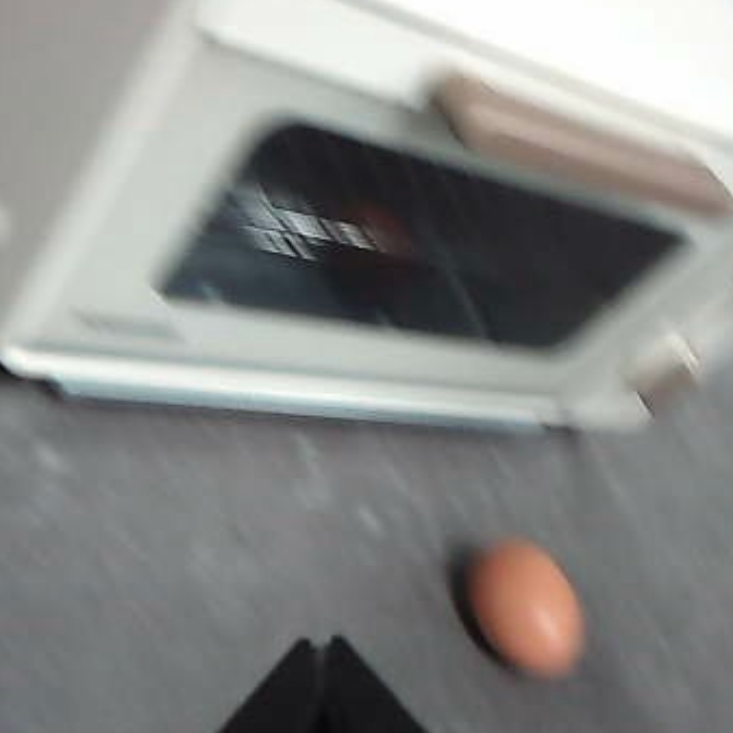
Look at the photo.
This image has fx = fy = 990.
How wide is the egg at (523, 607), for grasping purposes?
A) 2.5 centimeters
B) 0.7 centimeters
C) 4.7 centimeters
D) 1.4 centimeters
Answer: C
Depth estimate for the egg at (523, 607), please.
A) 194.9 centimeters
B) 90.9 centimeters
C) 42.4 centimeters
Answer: C
